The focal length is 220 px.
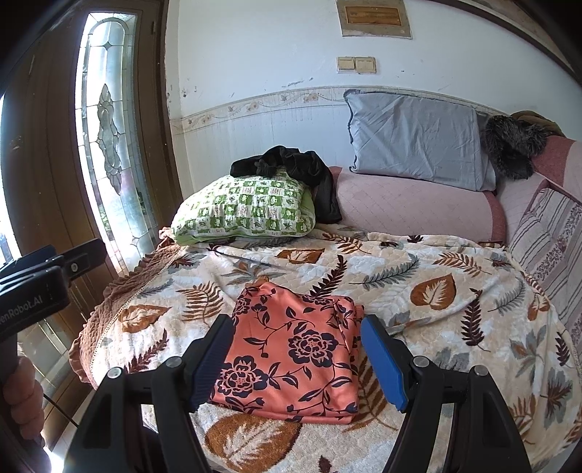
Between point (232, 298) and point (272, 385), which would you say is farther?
point (232, 298)

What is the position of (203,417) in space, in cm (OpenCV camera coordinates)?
(-14.6, 25.7, 26.6)

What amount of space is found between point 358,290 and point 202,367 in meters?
0.490

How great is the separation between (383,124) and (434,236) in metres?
0.462

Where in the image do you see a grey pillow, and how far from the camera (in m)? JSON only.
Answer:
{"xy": [414, 140], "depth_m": 0.683}

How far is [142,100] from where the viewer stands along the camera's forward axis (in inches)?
29.67

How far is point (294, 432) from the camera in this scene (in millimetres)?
250

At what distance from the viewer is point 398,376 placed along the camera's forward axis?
7.2cm

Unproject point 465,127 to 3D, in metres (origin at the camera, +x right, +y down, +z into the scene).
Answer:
(0.685, -0.518, 0.587)

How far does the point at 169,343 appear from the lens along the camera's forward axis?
38.7cm

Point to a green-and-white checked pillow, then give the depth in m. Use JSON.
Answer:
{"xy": [247, 209], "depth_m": 0.684}

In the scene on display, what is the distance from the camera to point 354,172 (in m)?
0.833

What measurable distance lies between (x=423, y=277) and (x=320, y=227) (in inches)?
15.28

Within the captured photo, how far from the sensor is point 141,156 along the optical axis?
87.9 cm

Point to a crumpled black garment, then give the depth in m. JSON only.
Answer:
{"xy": [291, 162], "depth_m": 0.770}

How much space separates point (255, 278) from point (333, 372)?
352mm

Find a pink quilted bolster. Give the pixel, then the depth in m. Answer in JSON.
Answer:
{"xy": [411, 207], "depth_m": 0.686}

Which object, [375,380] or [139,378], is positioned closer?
[139,378]

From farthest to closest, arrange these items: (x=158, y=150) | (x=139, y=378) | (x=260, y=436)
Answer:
(x=158, y=150)
(x=260, y=436)
(x=139, y=378)

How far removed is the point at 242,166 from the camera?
74.8cm

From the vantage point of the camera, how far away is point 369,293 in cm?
51.5
